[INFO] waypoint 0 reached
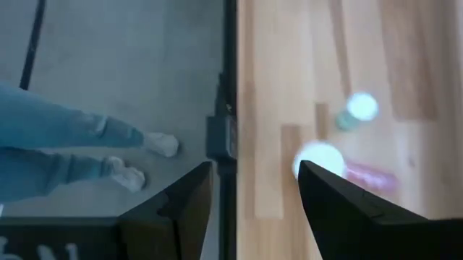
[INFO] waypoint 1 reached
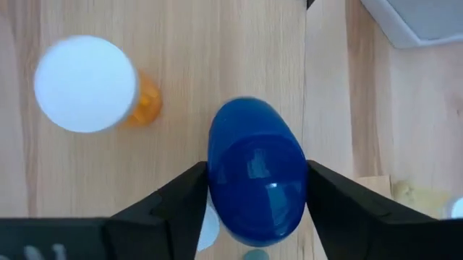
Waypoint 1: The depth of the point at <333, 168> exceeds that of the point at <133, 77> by 0.122 metres.
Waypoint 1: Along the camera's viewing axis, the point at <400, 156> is 0.233 metres out.
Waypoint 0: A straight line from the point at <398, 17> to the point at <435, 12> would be 0.040 metres long.
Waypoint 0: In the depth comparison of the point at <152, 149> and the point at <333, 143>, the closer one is the point at <333, 143>.
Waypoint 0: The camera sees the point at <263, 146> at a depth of 0.292 metres.
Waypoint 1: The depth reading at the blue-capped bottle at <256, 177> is 0.087 metres.
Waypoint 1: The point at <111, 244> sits 0.036 metres from the camera.
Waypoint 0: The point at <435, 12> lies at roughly 0.285 metres from the camera.
